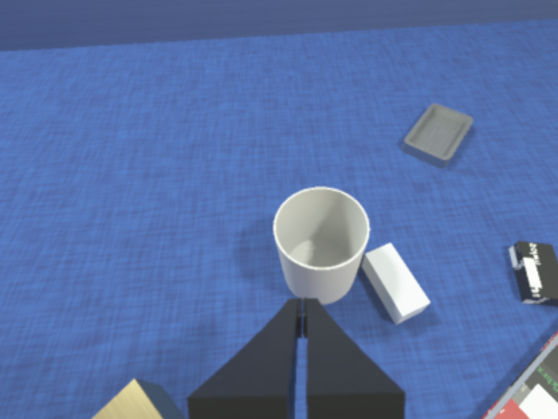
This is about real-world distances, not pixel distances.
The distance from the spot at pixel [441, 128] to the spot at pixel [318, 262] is 29cm.
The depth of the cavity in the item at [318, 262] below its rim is 9cm.
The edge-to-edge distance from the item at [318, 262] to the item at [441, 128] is 18cm.
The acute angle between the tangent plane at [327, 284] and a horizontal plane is 89°.
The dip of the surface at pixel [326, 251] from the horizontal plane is 0°.
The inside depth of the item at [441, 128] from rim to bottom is 1cm.
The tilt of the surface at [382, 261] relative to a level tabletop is 0°.
